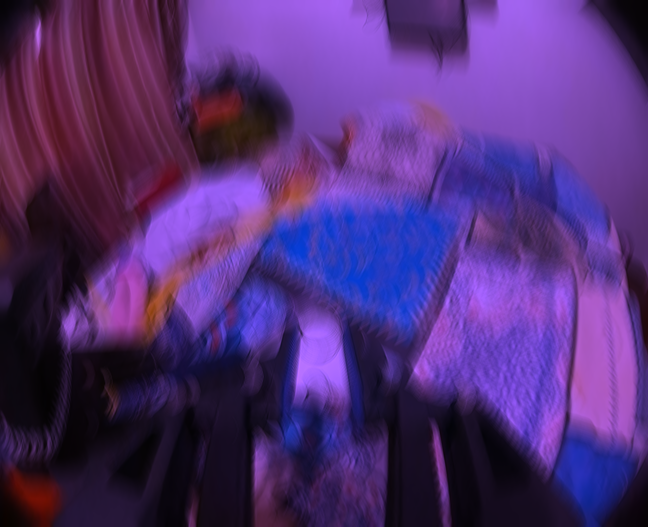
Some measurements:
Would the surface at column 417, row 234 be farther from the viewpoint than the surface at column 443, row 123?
no
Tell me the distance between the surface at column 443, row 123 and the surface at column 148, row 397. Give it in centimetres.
I'd say 153.9 centimeters.
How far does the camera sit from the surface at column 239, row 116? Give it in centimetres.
The surface at column 239, row 116 sits about 125.3 centimeters away.
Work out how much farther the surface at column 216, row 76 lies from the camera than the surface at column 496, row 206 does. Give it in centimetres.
75.6 centimeters farther.
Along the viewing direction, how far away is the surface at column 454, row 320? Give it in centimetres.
21.6 centimeters from the camera.
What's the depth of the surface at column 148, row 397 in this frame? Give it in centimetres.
The camera is 20.9 centimeters from the surface at column 148, row 397.
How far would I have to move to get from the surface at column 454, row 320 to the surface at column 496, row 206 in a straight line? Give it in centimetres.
approx 28.2 centimeters
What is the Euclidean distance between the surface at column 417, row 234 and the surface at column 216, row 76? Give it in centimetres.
approx 157.4 centimeters
